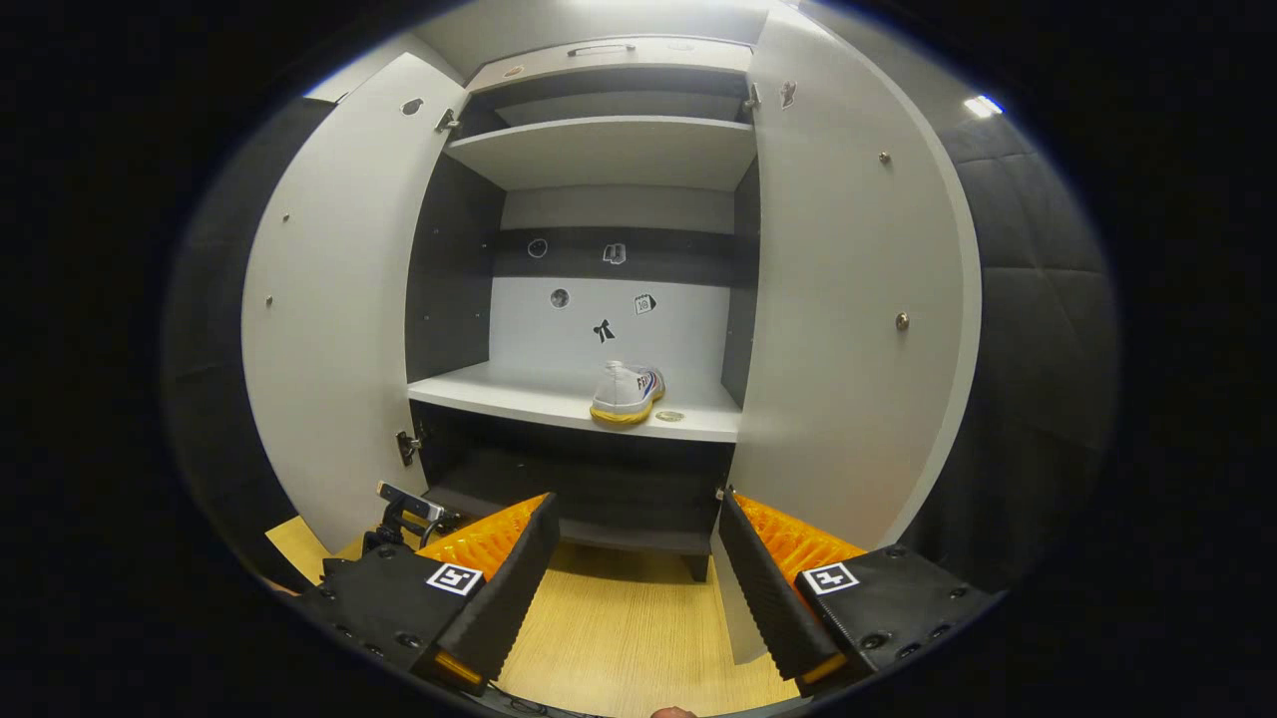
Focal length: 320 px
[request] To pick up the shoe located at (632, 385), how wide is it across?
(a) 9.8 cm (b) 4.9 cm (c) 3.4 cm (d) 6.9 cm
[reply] (d) 6.9 cm
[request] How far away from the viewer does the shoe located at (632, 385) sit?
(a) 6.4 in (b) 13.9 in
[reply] (b) 13.9 in
